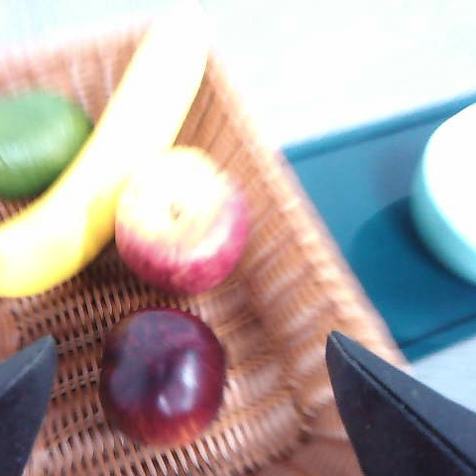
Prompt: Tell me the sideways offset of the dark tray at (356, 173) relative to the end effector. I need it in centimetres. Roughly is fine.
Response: 12 cm to the right

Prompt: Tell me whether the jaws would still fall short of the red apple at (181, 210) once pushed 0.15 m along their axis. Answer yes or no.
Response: No

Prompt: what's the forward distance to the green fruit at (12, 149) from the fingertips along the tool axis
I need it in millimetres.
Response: 147 mm

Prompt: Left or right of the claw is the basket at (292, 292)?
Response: Right

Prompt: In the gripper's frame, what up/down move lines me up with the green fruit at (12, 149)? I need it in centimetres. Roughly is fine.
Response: 3 cm up

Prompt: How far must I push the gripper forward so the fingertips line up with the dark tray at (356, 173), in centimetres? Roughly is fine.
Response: 21 cm

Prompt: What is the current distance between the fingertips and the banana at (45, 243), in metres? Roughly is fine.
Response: 0.13 m

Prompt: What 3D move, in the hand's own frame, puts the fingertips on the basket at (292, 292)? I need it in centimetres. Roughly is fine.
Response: 5 cm to the right, then 4 cm down, then 11 cm forward

